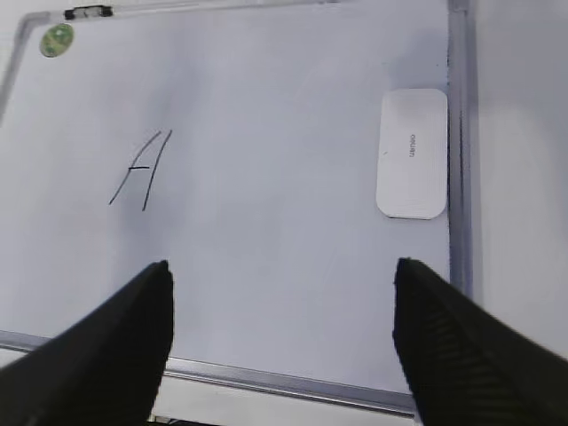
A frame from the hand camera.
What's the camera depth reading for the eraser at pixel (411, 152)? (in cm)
Roughly 42.7 cm.
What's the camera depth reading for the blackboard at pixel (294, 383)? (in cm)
Roughly 39.8 cm.
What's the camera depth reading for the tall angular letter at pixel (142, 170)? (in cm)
Roughly 51.2 cm.
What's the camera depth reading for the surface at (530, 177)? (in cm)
Roughly 41.0 cm.
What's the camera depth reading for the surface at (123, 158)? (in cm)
Roughly 52.3 cm.
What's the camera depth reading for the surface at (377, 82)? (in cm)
Roughly 47.4 cm.
